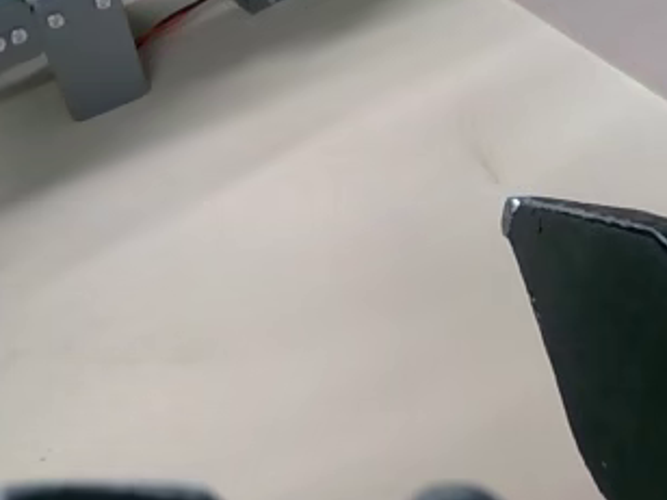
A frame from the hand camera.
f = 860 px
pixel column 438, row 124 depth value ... 0.360 m.
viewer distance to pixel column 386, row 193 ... 0.336 m.
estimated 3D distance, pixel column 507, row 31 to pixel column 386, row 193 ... 0.118 m.
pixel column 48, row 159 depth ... 0.369 m.
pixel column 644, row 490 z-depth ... 0.085 m.
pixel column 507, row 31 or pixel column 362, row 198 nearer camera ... Pixel column 362, row 198.
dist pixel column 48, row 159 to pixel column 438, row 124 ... 0.170 m.
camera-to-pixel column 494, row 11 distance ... 0.412 m.
